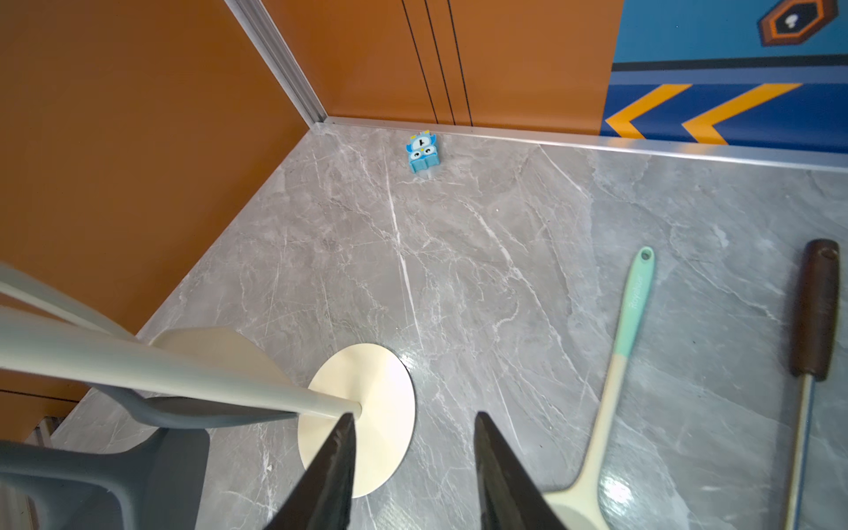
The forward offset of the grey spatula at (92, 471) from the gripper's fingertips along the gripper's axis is 2.7 cm.
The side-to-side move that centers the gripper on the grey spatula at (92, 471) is 16.7 cm left.
